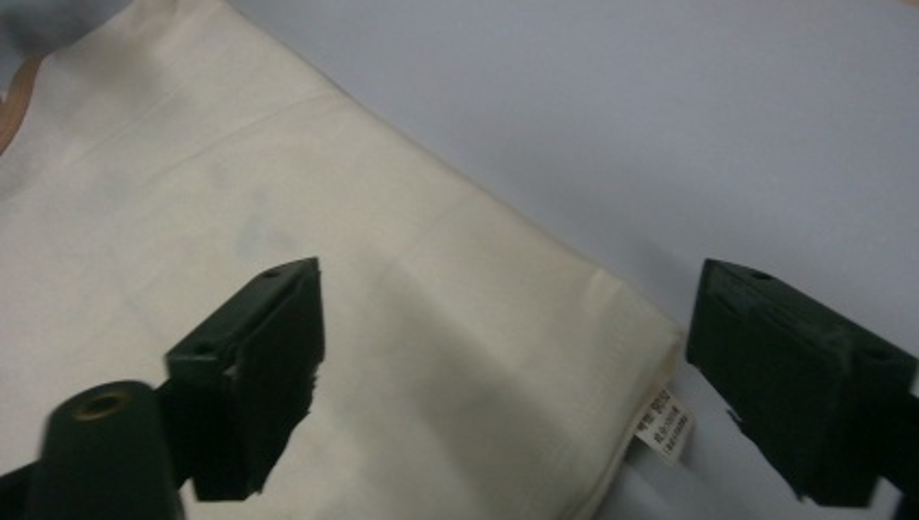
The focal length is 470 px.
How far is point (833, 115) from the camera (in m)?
0.153
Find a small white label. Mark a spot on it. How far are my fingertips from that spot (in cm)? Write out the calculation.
Where the fingertips would meet: at (496, 287), depth ≈ 11.2 cm
Small white label: at (664, 425), depth ≈ 11.6 cm
Forward = object depth - fingertip depth = 11.6 - 11.2 = 0.4 cm
Right of the fingertips ≈ 4.2 cm
Down from the fingertips ≈ 3.5 cm
Straight-line distance = √(forward² + right² + down²) = √(0.4² + 4.2² + 3.5²) = 5.5 cm
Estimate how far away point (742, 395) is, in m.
0.080
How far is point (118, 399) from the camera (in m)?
0.063
